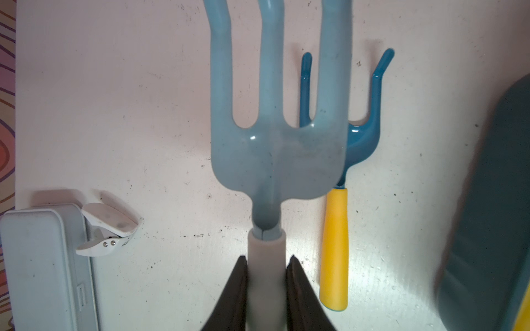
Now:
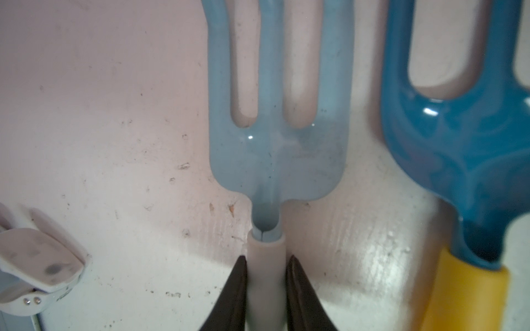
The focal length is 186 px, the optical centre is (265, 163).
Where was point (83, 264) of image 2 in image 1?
[137, 224]
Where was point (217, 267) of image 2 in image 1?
[226, 214]
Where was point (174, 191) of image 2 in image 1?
[203, 172]
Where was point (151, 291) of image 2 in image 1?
[184, 236]
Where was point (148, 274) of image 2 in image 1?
[183, 224]
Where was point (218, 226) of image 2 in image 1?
[227, 190]
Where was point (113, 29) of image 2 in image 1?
[175, 89]
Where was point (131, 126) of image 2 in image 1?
[180, 138]
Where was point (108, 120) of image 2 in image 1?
[166, 135]
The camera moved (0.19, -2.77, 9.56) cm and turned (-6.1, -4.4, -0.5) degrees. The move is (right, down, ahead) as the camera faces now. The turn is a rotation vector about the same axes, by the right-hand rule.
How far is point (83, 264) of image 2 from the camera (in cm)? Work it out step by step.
Same point in image 1: (137, 224)
Lens distortion: small, but non-square pixels can throw off triangulation
Estimated depth: about 13.7 cm
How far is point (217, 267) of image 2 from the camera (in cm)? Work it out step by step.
Same point in image 1: (226, 214)
Lens distortion: small, but non-square pixels can throw off triangulation
Estimated depth: about 10.9 cm
